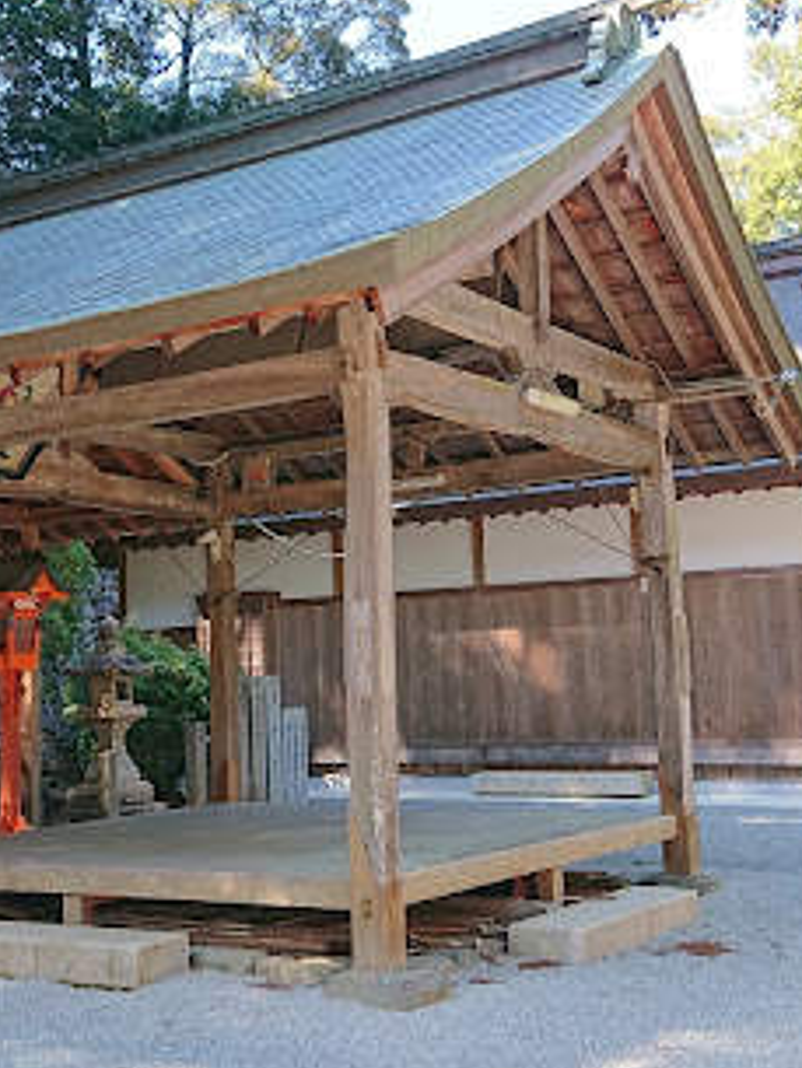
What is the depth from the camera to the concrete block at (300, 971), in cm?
561.7
